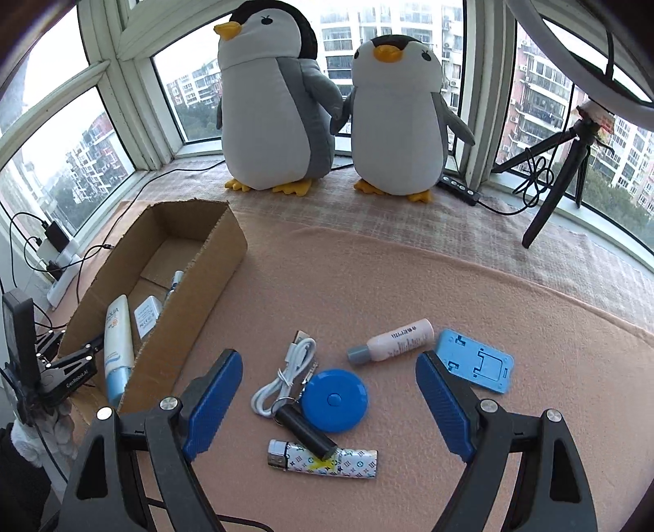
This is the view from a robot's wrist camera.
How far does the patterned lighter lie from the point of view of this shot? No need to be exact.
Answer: The patterned lighter lies at roughly 15 centimeters from the camera.
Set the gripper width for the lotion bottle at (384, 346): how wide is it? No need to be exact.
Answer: In reality, the lotion bottle at (384, 346) is 2 centimeters wide.
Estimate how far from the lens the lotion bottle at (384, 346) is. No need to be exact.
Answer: The lotion bottle at (384, 346) appears at a camera distance of 19 centimeters.
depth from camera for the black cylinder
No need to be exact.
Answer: The z-distance from the camera to the black cylinder is 17 centimeters.
